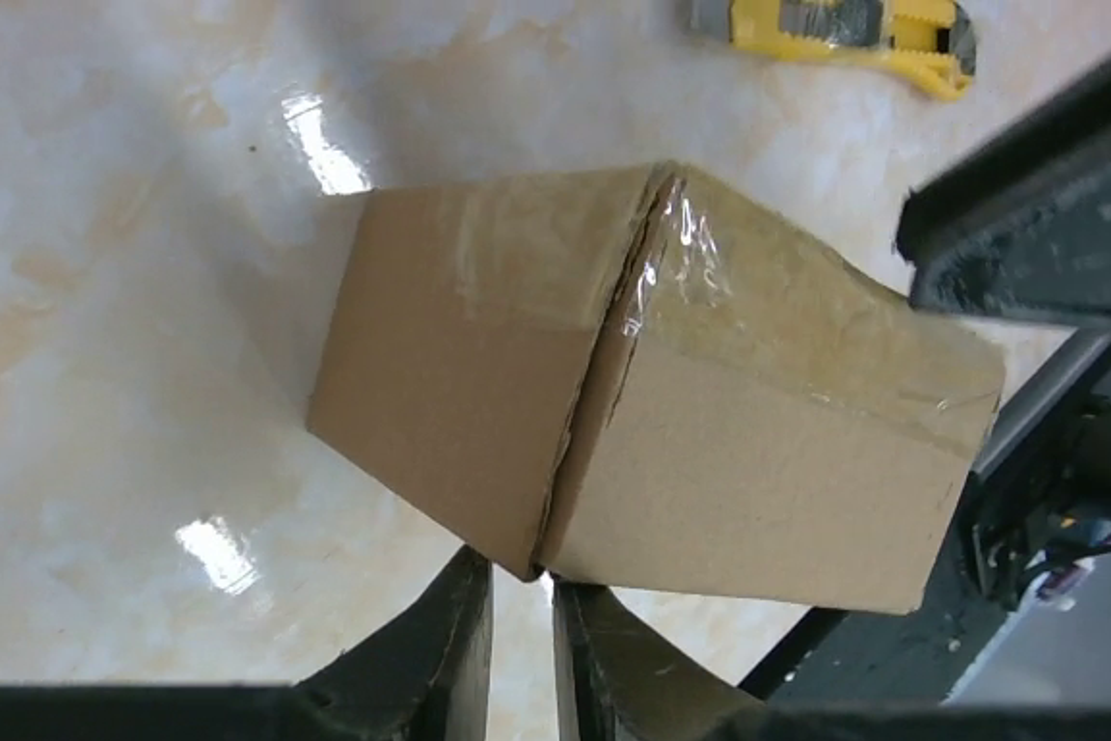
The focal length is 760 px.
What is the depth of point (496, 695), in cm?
24.5
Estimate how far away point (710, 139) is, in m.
0.234
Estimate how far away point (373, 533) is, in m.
0.206
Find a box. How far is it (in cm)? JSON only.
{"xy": [618, 375], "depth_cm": 10.3}
